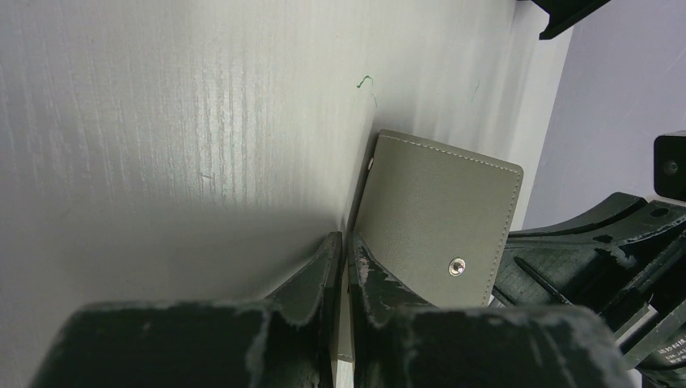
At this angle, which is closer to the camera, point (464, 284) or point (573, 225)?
point (464, 284)

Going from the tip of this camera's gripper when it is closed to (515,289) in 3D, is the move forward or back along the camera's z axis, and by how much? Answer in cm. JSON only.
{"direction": "forward", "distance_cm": 4.9}

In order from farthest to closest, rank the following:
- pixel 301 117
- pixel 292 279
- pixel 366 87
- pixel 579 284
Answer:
pixel 579 284 → pixel 366 87 → pixel 301 117 → pixel 292 279

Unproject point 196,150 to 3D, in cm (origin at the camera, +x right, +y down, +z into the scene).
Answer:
(-3.9, -1.1, 9.0)

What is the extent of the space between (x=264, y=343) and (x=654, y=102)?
2.238 ft

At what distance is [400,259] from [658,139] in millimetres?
194

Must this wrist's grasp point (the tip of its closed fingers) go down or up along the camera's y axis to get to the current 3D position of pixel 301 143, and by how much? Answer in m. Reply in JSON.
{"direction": "up", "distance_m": 0.036}

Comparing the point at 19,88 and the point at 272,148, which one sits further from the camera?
the point at 272,148

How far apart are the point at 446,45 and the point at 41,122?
0.593 ft

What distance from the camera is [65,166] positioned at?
69 millimetres

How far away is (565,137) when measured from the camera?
0.59 m

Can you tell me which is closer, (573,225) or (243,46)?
(243,46)

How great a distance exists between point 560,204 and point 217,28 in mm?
673

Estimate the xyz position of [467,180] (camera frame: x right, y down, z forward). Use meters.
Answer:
(0.052, -0.006, 0.153)

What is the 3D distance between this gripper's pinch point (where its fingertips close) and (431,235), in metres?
0.04

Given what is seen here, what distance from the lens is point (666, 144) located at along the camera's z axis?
21.4 cm

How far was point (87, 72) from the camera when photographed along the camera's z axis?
0.223 ft

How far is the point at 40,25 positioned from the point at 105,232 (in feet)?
0.14

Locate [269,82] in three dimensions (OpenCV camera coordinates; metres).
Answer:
(-0.023, -0.033, 0.103)

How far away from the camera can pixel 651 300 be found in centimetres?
18.2

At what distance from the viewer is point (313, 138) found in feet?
0.41

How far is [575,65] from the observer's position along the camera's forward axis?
558mm

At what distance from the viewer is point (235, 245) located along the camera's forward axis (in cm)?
10.8

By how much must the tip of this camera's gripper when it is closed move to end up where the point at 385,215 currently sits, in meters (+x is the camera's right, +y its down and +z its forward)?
(0.018, -0.010, 0.003)

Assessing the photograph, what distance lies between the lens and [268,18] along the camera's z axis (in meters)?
0.10

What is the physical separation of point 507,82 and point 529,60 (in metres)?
0.07

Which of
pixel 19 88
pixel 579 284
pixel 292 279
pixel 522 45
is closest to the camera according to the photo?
pixel 19 88
